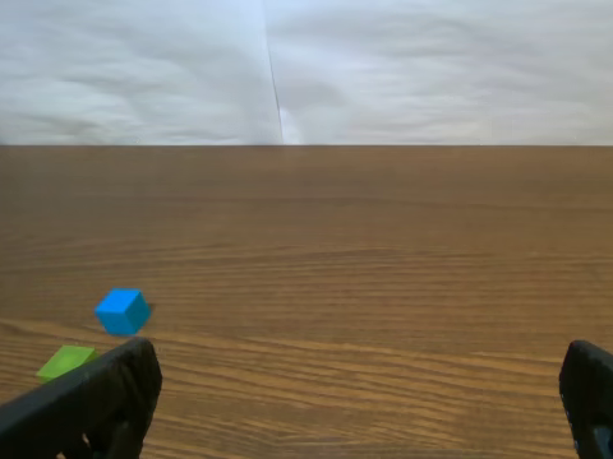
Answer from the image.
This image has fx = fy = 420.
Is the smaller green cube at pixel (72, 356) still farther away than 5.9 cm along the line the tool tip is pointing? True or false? true
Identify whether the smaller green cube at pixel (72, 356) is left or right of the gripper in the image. Left!
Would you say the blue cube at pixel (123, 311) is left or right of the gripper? For the blue cube at pixel (123, 311), it's left.
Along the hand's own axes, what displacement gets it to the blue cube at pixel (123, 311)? In the end effector's frame, the offset from the fingertips to the blue cube at pixel (123, 311) is 19.1 cm left, 13.8 cm down and 18.5 cm forward.
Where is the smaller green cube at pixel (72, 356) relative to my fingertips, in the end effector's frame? Go 20.2 cm left, 13.8 cm down and 13.7 cm forward.
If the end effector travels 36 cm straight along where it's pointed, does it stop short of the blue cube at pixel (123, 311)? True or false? false
